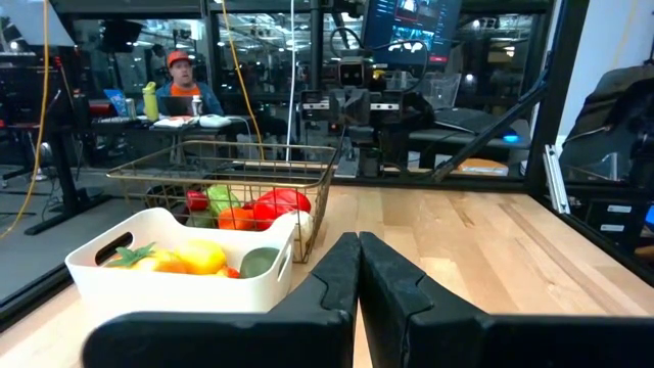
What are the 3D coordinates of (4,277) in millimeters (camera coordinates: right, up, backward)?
(-1779, -493, -1793)

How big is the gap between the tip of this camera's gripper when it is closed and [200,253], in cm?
31.7

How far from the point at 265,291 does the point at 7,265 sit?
2.448 m

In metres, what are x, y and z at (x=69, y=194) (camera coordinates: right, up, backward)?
(-2.034, -0.058, -2.560)

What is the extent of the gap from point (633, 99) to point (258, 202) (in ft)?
4.045

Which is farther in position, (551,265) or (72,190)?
(72,190)

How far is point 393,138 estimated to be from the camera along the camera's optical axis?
72.2cm

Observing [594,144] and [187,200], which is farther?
[594,144]

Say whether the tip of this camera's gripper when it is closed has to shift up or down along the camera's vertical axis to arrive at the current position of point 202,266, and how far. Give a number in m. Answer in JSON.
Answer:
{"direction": "down", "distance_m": 0.069}

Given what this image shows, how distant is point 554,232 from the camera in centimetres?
55.1

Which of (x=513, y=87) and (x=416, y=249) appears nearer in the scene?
(x=416, y=249)

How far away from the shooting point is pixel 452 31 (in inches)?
55.02

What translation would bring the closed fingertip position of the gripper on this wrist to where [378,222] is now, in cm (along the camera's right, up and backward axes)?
(7.4, -4.2, -46.7)

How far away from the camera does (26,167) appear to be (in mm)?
3255

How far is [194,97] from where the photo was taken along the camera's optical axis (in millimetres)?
2123

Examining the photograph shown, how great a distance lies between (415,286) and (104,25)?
13.058ft

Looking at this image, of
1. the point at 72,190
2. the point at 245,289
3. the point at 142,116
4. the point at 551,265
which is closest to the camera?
the point at 245,289

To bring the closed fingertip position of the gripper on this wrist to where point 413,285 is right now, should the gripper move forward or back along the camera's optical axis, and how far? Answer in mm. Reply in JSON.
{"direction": "back", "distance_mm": 41}

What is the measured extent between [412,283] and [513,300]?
385mm

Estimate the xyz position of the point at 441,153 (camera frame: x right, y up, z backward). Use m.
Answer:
(0.354, 0.106, -1.047)

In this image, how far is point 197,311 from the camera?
0.949 ft

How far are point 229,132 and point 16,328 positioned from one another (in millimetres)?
1825

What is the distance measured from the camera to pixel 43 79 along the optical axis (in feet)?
6.111

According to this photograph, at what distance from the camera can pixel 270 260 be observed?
357 millimetres

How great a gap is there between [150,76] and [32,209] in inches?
61.49

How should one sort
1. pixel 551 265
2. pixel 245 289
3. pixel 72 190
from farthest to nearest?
pixel 72 190 > pixel 551 265 > pixel 245 289

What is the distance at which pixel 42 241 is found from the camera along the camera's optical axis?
2.160 meters
